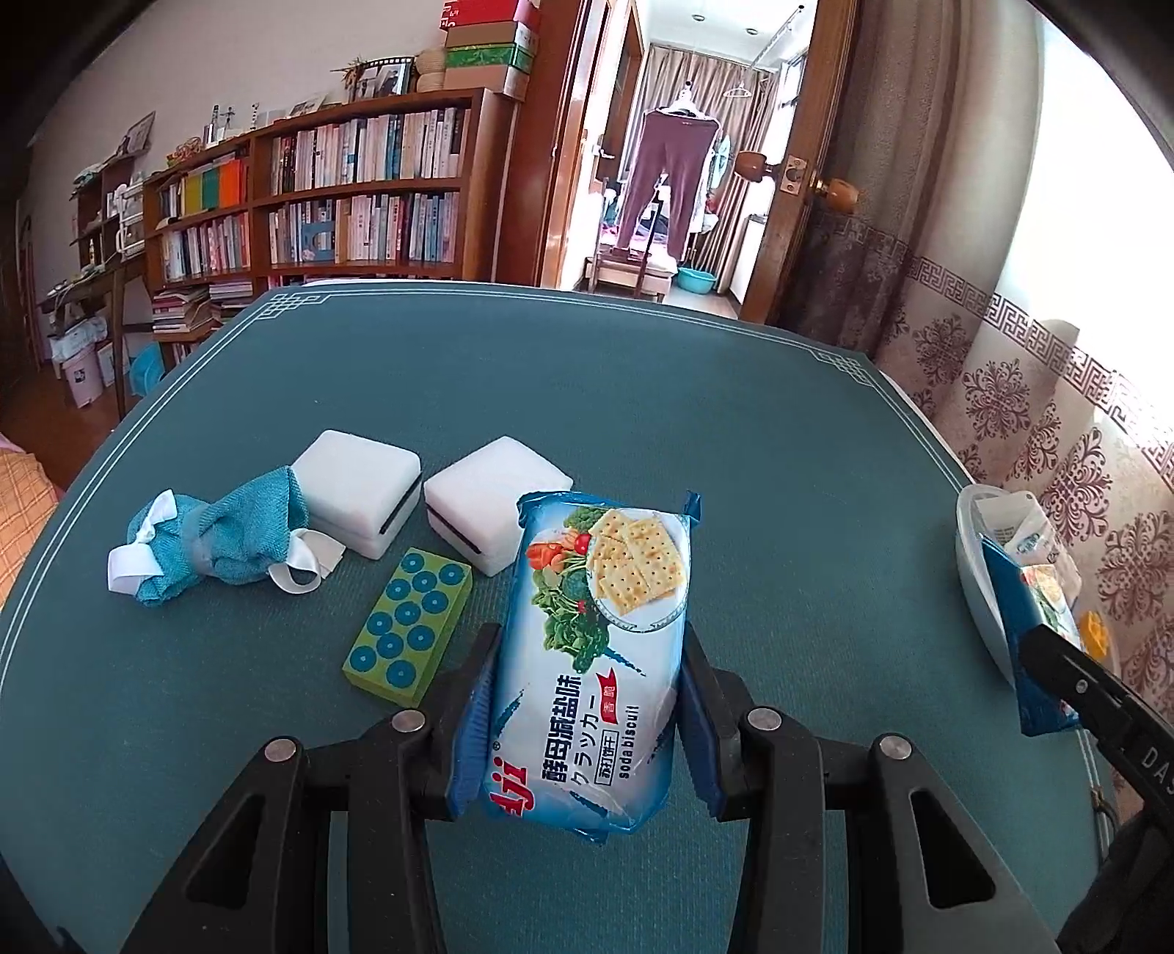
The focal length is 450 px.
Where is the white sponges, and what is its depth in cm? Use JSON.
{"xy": [500, 514], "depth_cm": 18.0}
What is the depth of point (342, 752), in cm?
6.9
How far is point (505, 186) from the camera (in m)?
1.04
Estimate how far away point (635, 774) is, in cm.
8.8
